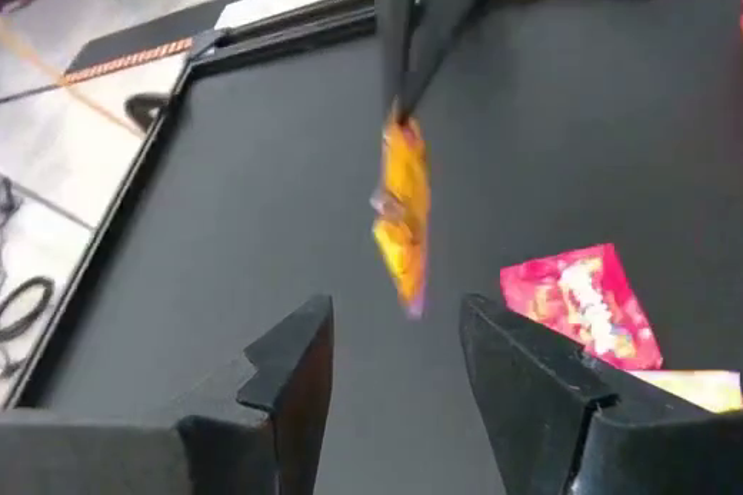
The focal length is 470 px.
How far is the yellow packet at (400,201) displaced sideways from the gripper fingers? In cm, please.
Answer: right: 0.7
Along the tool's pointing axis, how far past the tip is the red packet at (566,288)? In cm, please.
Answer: 17.3
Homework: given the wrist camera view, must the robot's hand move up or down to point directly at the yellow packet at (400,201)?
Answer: up
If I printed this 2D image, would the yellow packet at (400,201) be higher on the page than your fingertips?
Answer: yes
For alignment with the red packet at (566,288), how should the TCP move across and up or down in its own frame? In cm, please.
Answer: right: 12.5, down: 7.4
